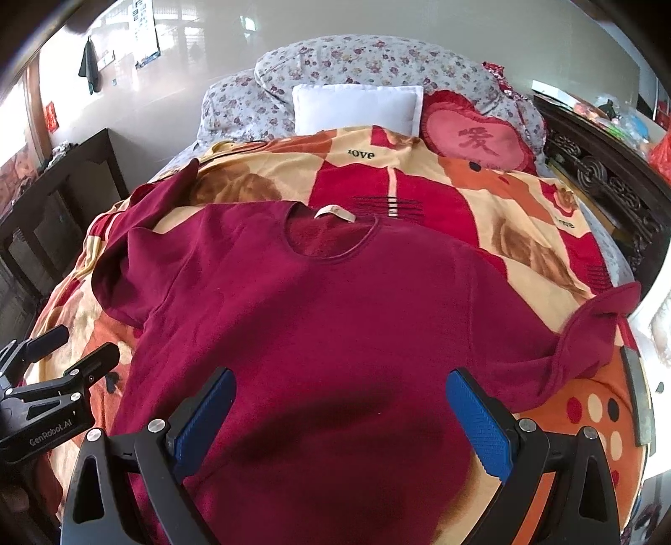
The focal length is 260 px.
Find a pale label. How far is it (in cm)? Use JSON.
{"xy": [335, 212], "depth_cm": 28.4}
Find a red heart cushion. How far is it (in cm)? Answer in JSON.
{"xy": [477, 138], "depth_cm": 58.3}
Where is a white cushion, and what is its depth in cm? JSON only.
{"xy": [356, 107], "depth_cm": 59.8}
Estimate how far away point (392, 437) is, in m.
0.17
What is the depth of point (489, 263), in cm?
24.7
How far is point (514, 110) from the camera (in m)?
0.58
